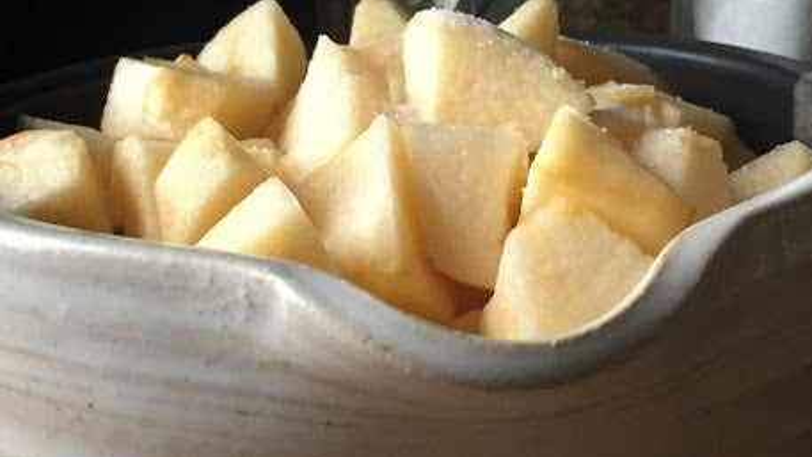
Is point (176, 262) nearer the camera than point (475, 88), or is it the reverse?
point (176, 262)
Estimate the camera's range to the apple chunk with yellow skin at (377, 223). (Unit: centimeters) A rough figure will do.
approximately 30 centimeters
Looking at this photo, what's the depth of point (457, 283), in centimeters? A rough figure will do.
approximately 32 centimeters
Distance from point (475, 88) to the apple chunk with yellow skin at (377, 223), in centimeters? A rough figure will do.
approximately 4 centimeters
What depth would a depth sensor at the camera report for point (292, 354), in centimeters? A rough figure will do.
approximately 28 centimeters
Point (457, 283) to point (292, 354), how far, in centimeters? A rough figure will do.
approximately 4 centimeters
